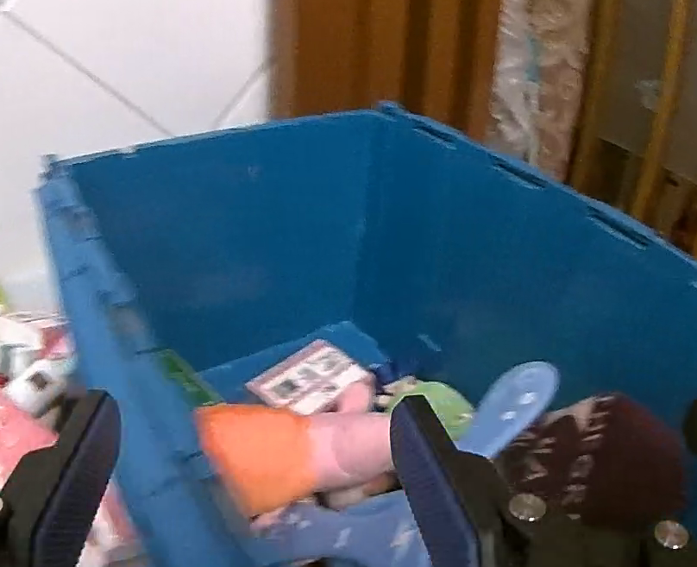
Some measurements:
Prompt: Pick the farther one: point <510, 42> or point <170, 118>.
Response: point <510, 42>

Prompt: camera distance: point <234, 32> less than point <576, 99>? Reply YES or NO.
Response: YES

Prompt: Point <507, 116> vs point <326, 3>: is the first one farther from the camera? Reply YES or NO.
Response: YES

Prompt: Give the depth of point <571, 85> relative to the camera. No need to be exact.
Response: approx. 1.09m

